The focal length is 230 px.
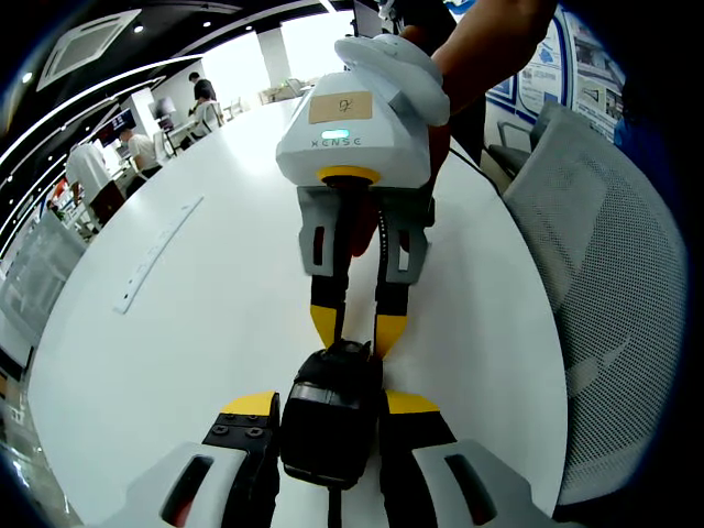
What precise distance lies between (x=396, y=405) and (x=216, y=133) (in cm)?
139.0

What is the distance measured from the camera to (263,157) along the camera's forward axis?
0.499m

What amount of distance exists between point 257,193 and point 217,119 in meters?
3.711

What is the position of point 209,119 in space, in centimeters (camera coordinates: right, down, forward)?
(-200.1, -247.0, 259.8)

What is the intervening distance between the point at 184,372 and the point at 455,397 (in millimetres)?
249

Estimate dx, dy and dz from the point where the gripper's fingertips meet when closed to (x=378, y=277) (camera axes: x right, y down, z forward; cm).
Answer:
(2.4, -5.9, 4.1)

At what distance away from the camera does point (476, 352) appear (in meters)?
0.166

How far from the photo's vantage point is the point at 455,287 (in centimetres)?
20.8

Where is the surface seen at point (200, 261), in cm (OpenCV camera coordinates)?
(-19.1, -2.4, 28.5)

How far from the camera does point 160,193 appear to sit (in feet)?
1.756

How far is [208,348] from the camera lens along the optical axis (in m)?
0.201

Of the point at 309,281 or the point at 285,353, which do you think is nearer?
the point at 285,353

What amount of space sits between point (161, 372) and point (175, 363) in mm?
25

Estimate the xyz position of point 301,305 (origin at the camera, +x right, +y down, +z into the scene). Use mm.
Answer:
(-35, 26, 220)

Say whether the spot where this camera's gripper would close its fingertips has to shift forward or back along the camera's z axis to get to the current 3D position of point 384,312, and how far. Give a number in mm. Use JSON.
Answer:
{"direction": "forward", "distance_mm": 42}

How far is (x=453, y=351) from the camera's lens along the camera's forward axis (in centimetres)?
17.1

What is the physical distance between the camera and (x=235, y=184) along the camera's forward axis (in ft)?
1.384

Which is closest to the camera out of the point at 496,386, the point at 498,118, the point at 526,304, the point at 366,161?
the point at 366,161

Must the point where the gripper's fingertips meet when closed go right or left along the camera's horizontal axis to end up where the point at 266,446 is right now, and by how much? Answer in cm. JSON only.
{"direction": "left", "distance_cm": 2.7}

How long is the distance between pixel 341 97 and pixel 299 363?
0.184 meters

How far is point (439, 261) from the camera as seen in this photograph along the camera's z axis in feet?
0.758

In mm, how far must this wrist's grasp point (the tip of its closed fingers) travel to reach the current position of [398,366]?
72

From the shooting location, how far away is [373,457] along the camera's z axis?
131 mm

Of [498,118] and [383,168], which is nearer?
[383,168]

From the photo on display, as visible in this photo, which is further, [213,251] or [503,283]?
[213,251]

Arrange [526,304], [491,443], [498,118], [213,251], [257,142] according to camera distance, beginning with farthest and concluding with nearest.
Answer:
1. [498,118]
2. [257,142]
3. [213,251]
4. [526,304]
5. [491,443]
